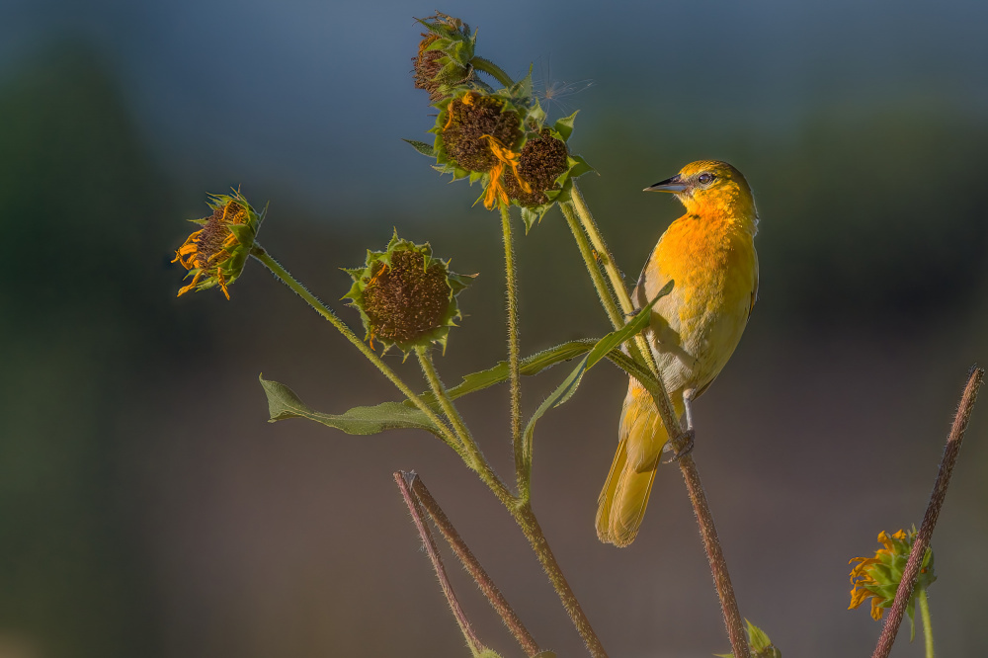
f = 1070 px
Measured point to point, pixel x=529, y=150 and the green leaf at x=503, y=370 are 0.10 m apart.
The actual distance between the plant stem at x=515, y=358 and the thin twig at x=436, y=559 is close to 0.10 m.
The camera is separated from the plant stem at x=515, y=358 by 0.44 m.
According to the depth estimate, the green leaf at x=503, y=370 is 0.49 m from the camera.
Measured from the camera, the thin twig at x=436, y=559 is 0.47 m away.
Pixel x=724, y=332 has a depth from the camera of 0.72 m.
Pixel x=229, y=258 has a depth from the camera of 0.47 m.
